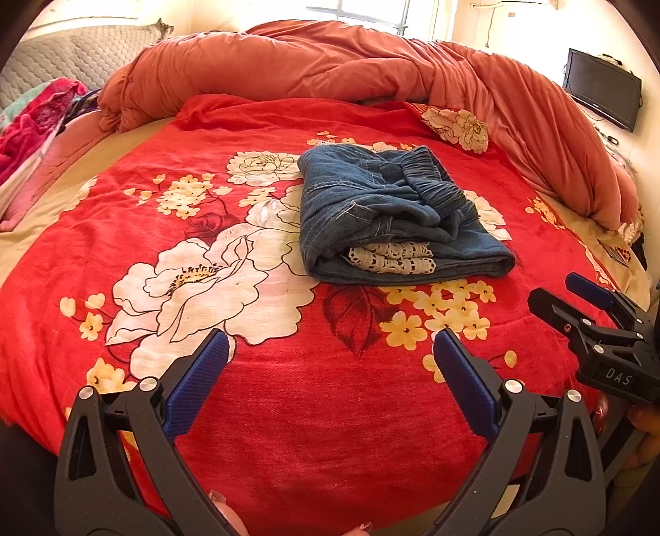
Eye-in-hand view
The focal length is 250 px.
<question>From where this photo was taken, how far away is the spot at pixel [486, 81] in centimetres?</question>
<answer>45.9 cm</answer>
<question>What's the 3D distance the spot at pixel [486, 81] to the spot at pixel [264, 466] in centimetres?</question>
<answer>83.5 cm</answer>
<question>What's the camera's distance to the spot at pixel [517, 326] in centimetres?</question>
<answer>15.1 cm</answer>
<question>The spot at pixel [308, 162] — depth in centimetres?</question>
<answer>21.0 cm</answer>
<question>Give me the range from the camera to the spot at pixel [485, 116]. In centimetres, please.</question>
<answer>48.5 cm</answer>
